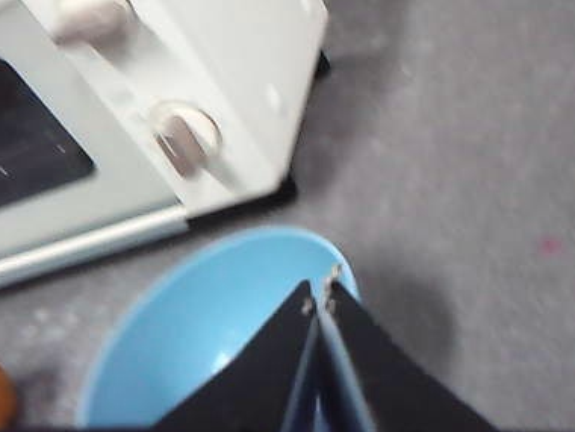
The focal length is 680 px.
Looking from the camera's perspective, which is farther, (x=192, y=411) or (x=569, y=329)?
(x=569, y=329)

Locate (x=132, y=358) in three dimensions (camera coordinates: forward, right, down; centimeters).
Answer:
(31.2, -6.8, 6.3)

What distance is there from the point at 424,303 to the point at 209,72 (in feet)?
0.50

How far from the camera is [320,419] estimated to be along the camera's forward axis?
0.398ft

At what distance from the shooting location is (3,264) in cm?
47.4

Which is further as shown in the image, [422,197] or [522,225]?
[422,197]

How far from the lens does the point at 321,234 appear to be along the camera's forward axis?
14.89 inches

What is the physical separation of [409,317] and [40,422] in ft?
0.70

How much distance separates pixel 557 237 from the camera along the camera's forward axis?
0.29m

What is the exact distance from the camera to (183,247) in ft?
1.44

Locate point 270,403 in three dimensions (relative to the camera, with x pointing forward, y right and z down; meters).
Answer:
(0.087, -0.002, 0.023)

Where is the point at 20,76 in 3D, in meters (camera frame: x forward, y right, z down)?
(0.360, -0.139, -0.073)

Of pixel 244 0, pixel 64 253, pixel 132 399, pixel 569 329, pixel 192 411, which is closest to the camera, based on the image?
pixel 192 411

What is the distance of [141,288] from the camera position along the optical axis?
428 millimetres

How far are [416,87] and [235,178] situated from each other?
0.14 meters

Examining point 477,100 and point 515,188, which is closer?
point 515,188

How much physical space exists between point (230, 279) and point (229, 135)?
0.08 meters

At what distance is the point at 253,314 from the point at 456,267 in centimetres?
9.6

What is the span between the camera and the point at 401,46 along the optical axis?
0.49 meters

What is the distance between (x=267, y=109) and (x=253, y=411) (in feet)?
1.01

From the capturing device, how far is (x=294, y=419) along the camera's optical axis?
9.3 cm

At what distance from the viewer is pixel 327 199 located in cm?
39.8

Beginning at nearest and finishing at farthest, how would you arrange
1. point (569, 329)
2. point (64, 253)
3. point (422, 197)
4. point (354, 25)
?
point (569, 329)
point (422, 197)
point (64, 253)
point (354, 25)
